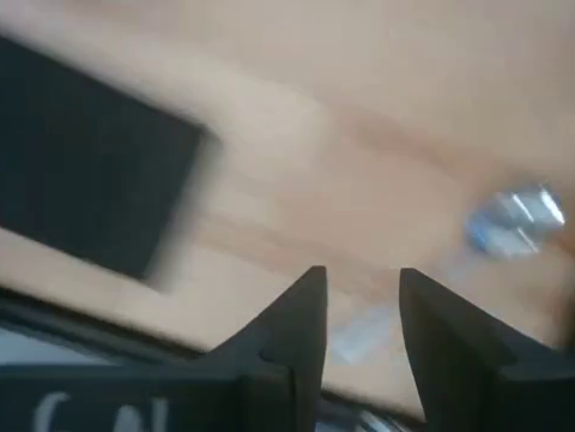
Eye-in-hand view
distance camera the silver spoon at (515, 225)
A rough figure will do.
0.27 m
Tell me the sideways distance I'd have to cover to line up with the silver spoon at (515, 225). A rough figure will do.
right by 0.12 m
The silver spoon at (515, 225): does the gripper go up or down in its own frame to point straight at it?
down
